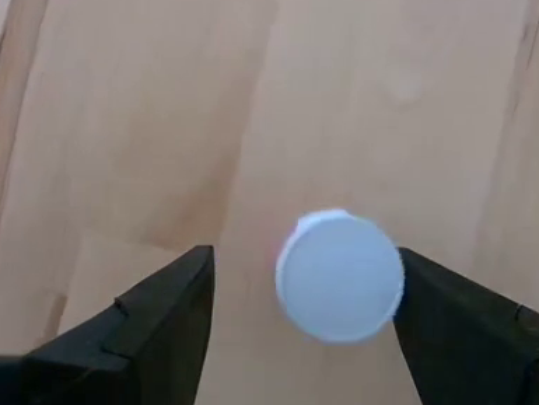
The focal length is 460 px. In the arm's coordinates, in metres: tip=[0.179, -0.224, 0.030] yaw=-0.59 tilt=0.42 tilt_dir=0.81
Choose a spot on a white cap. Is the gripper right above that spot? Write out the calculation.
White cap: at (339, 278)
Where the gripper would land: (309, 269)
Error right in the picture: about 0.002 m
Error up in the picture: about 0.000 m
Picture right, in the arm's axes = (cos(yaw), sin(yaw)) = (cos(-0.59), sin(-0.59)) = (0.831, -0.556)
Picture up, in the arm's axes = (-sin(yaw), cos(yaw)) = (0.556, 0.831)
Move = error right * picture right + error up * picture up = 0.002 * (0.831, -0.556) + 0.000 * (0.556, 0.831) = (0.002, -0.001) m
Goal = tip + move = (0.179, -0.224) + (0.002, -0.001) = (0.181, -0.225) m
Length of the move = sqrt(0.002^2 + (-0.001)^2) = 0.002 m
Lined up (within 0.02 m)? 0.002 < 0.02, so yes
